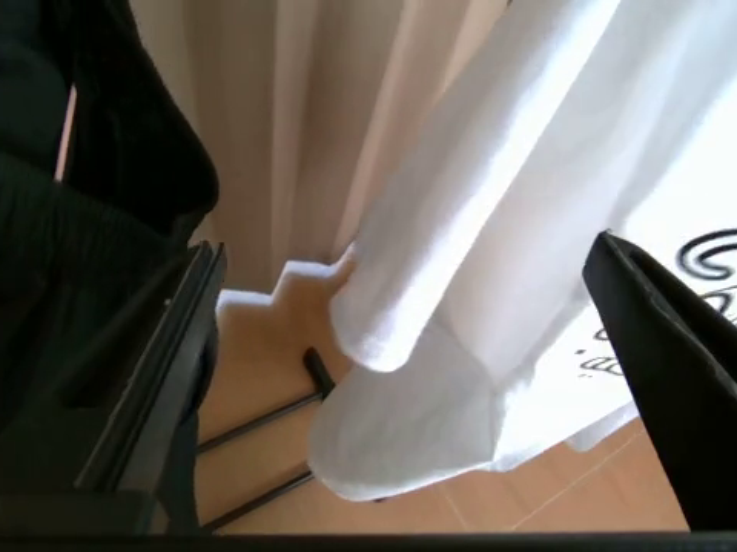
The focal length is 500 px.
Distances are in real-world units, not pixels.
What's the spatial distance between the point at (267, 121) and the point at (518, 522)? Answer: Approximately 105 centimeters
Which object lies further away from the lens, the point at (326, 342) or the point at (416, 515)? Answer: The point at (326, 342)
Check: the point at (267, 121) nearer than 50 centimeters to camera? Answer: Nope
Kindly provide the distance between the point at (235, 302) and the point at (416, 515). Answer: Approximately 72 centimeters
the depth at the point at (518, 522)? Answer: Approximately 117 centimeters
If you measured straight from the point at (303, 382) to the point at (639, 477) with a ruler, what would you get? Answer: Approximately 91 centimeters
Find the distance between the point at (235, 302) and the camera. Answer: Approximately 137 centimeters
